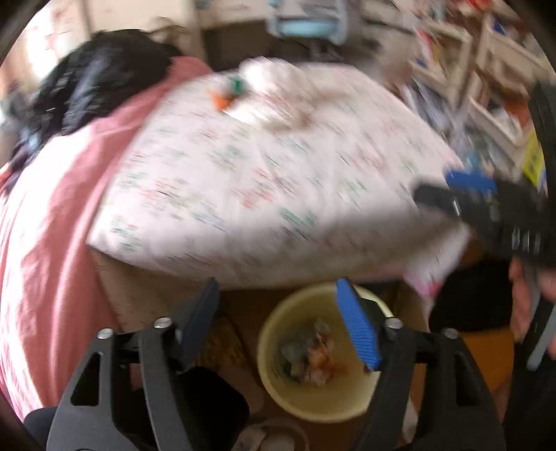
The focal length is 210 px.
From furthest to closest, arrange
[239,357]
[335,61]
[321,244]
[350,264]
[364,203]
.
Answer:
[335,61] → [239,357] → [350,264] → [321,244] → [364,203]

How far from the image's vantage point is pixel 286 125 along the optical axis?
26.5 cm

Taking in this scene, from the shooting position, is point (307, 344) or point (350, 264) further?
point (307, 344)

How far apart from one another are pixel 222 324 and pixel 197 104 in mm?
489

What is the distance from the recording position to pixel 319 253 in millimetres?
217

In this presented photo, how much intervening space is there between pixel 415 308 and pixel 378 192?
1.412 feet

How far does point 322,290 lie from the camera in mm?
322

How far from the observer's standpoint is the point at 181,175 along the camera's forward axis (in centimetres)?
21.9

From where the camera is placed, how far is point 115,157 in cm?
25.6

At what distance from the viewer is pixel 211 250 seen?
19.4 cm

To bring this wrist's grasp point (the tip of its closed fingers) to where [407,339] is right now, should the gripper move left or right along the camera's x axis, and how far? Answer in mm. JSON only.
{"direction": "right", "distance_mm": 50}

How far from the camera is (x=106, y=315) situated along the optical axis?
17.6 centimetres

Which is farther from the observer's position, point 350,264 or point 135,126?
point 135,126

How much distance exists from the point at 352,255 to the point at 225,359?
0.371 m

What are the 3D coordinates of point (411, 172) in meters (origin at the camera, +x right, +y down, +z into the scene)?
(0.150, -0.059, 0.199)

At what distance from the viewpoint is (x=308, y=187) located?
19.4cm

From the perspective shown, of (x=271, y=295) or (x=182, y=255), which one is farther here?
(x=271, y=295)

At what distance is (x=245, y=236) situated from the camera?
0.187m

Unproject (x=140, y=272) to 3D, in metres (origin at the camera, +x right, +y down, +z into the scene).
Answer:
(-0.182, 0.062, 0.242)

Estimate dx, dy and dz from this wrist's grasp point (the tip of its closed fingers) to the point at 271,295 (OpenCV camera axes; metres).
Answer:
(-0.012, 0.148, 0.409)

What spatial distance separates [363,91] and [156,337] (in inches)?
18.76

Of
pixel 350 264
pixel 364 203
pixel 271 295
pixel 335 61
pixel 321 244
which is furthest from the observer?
pixel 335 61

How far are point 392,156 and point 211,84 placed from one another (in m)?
0.429

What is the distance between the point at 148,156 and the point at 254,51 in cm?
160.1

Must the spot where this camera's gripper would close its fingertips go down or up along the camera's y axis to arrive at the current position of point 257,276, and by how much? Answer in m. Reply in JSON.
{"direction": "down", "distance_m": 0.026}

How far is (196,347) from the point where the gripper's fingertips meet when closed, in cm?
6.7

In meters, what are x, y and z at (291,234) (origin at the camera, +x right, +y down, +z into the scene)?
(0.014, 0.008, 0.190)
